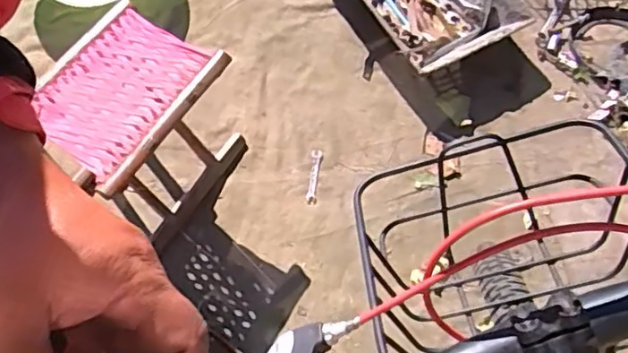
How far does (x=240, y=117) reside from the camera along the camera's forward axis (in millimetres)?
1341

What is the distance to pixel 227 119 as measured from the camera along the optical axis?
134.2 centimetres

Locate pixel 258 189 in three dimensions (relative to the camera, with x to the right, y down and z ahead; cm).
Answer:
(-11.4, 2.7, 126.2)

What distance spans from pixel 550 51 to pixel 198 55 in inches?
30.05

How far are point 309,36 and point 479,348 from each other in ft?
3.812

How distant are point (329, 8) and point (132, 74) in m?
0.561

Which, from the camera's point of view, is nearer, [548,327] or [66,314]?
[66,314]

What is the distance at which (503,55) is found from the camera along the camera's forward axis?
132.8cm

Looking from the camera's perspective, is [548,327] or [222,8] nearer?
[548,327]

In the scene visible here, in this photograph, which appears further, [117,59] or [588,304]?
[117,59]

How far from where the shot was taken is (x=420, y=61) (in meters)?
1.275

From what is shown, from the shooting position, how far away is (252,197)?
1.250 metres

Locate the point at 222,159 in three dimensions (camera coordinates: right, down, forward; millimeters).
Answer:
(-192, -35, 1279)

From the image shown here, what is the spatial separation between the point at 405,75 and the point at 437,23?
152mm

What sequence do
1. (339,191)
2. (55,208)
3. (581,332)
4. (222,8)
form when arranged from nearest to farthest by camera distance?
(55,208), (581,332), (339,191), (222,8)

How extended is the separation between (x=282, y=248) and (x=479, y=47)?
0.593 meters

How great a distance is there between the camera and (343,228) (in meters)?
1.210

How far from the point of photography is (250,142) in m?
1.308

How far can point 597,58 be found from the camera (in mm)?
1312

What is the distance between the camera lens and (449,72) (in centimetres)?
132.5

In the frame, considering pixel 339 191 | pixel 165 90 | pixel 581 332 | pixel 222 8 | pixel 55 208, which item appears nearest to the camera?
pixel 55 208

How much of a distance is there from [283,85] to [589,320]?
1093 millimetres

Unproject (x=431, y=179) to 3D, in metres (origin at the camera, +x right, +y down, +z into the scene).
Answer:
(0.241, 0.006, 1.251)
